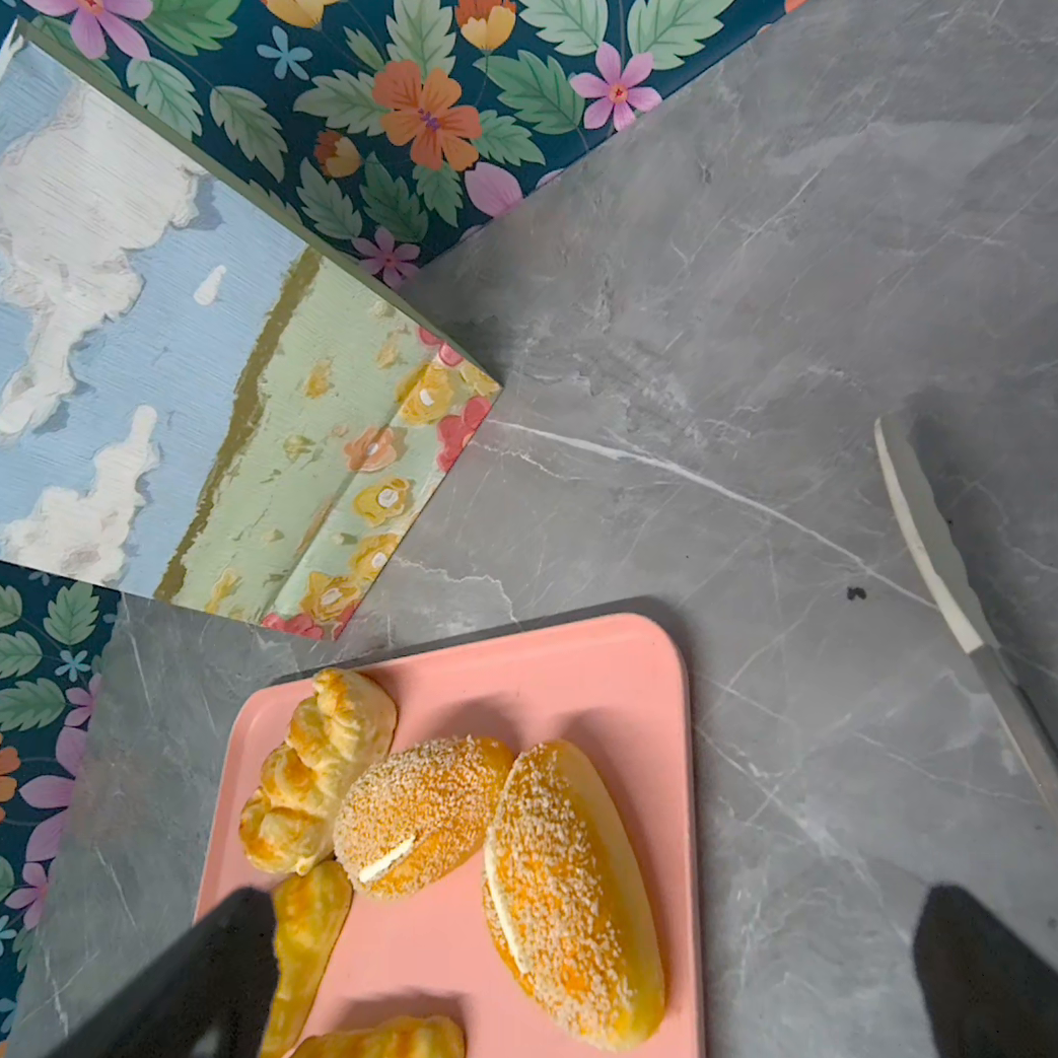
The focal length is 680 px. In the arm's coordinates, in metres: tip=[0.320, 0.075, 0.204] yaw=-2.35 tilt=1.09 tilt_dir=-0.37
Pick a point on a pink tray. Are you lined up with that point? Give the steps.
Pink tray: at (583, 681)
Spot straight below the gripper: (936, 911)
Error right in the picture ≈ -0.139 m
Error up in the picture ≈ 0.096 m
Picture right, in the arm's axes = (cos(yaw), sin(yaw)) = (cos(-2.35), sin(-2.35)) = (-0.703, -0.711)
Picture up, in the arm's axes = (-sin(yaw), cos(yaw)) = (0.711, -0.703)
Move = error right × picture right + error up × picture up = -0.139 × (-0.703, -0.711) + 0.096 × (0.711, -0.703) = (0.166, 0.031) m
New position = tip + move = (0.320, 0.075) + (0.166, 0.031) = (0.486, 0.106) m
Distance to move = √(0.166² + 0.031²) = 0.169 m
Lined up (within 0.02 m)? 0.169 ≥ 0.02, so no
